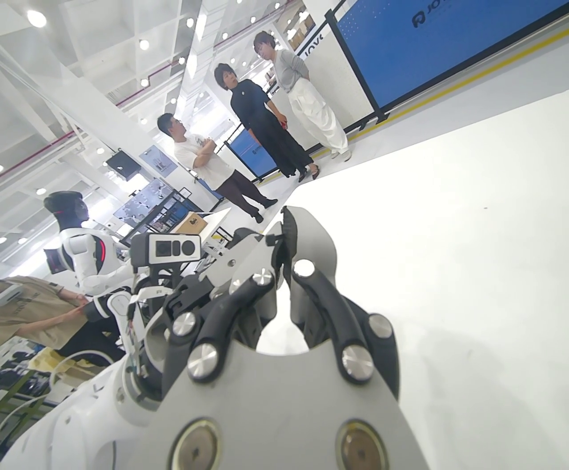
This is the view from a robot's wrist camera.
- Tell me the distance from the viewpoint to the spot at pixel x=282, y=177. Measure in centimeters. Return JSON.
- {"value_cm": 332.3}
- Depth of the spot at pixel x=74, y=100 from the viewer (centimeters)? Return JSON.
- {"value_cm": 347.7}
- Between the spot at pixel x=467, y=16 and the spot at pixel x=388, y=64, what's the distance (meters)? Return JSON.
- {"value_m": 0.577}
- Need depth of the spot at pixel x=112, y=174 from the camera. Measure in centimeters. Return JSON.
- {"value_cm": 425.5}
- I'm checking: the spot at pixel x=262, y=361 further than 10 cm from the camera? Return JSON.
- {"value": false}
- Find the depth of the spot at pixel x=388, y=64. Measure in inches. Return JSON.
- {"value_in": 75.0}
